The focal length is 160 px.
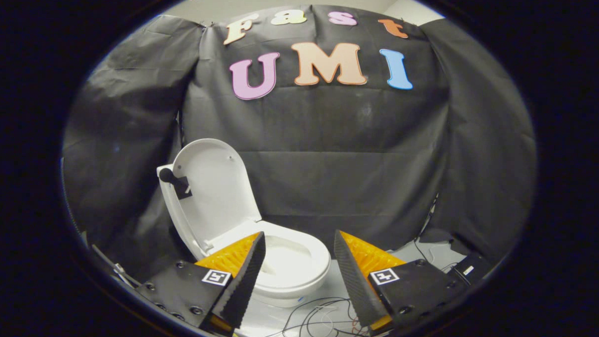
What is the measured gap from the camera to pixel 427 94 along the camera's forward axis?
590 millimetres

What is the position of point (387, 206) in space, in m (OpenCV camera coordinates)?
(0.481, 0.237, 0.775)

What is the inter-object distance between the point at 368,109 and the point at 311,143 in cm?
34.2

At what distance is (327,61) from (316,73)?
0.306 ft

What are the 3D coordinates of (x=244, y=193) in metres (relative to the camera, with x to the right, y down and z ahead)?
(-0.234, 0.120, 0.653)

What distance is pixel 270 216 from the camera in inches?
34.65

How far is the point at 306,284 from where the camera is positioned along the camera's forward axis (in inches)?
11.48

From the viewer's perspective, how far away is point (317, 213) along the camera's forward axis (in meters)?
0.840

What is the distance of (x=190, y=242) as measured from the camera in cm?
39.8

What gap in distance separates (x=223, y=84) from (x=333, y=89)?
2.030ft

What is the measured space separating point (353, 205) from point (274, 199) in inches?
16.53

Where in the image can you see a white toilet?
(300, 272)

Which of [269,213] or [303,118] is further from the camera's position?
[269,213]

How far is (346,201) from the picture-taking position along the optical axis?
80.5cm

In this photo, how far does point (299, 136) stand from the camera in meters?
0.766

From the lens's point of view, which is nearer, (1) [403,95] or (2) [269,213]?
(1) [403,95]

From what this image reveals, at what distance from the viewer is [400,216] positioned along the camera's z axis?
2.537 ft

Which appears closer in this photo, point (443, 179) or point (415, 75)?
point (415, 75)

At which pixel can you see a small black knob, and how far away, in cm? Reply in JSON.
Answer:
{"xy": [173, 180], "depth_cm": 36.1}
